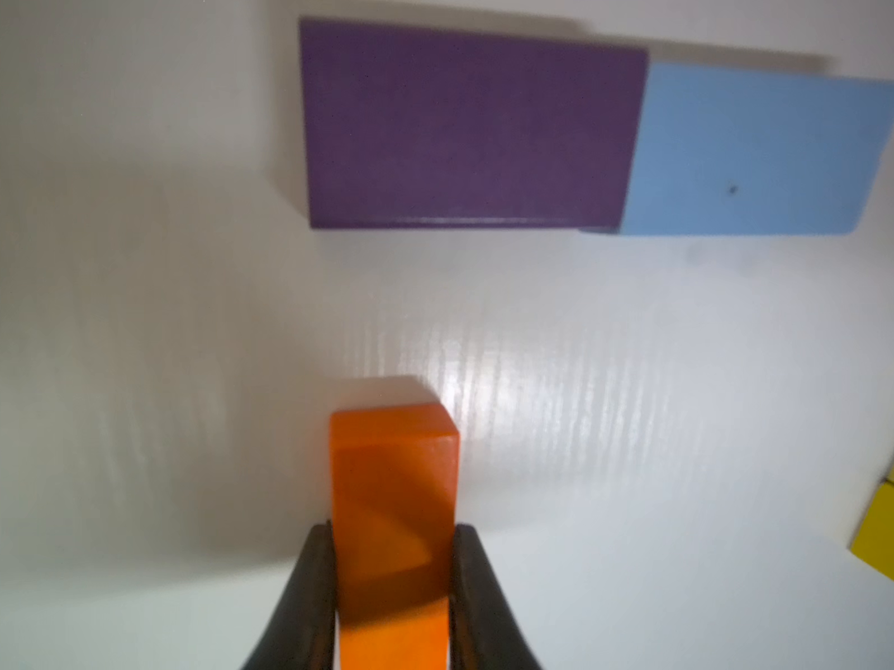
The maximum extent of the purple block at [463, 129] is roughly 5.8 cm.
